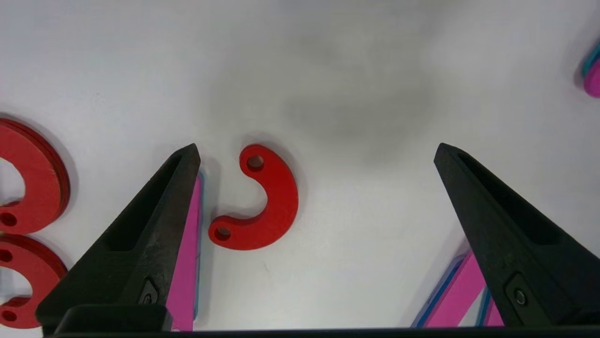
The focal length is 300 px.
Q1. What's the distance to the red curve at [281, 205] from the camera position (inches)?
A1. 7.0 in.

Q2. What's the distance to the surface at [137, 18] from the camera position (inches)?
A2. 6.0 in.

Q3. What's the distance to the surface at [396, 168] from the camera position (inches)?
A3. 7.0 in.

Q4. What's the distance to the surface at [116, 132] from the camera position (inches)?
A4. 6.7 in.

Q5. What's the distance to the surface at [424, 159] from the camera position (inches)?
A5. 6.9 in.

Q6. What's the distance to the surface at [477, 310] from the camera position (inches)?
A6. 8.3 in.

